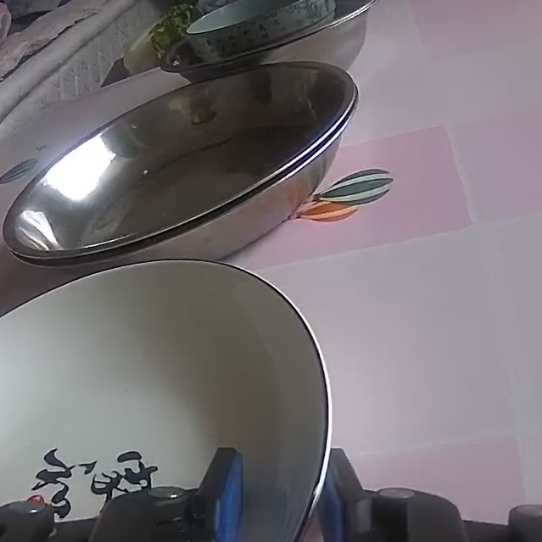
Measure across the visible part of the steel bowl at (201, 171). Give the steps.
Actual span ≈ 17.2 cm
Opposite edges: (17, 256), (356, 101)
Span in pixels = √((356 - 17)² + (256 - 101)²) = 373 px
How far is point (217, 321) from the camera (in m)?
0.190
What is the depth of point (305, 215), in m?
0.289
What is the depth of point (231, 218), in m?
0.252
